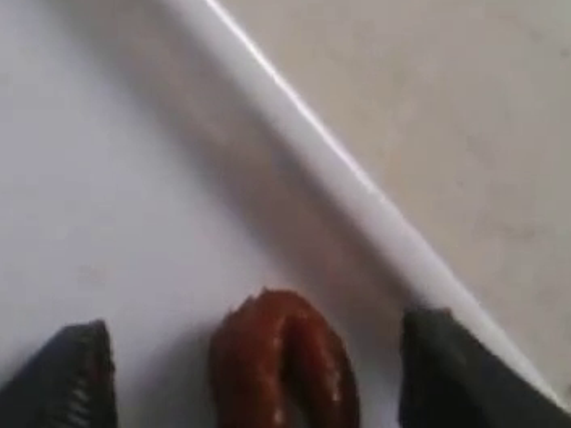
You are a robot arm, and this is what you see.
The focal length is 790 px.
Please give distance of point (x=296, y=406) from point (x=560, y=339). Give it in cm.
5.1
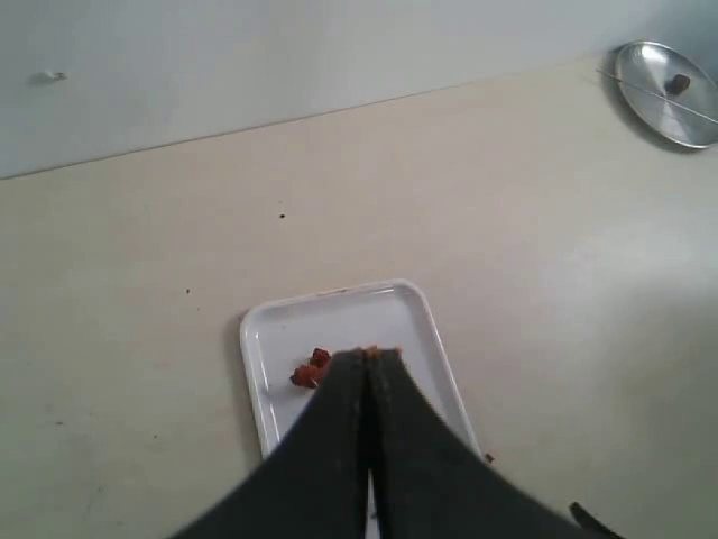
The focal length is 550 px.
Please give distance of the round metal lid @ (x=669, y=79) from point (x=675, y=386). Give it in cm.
50.2
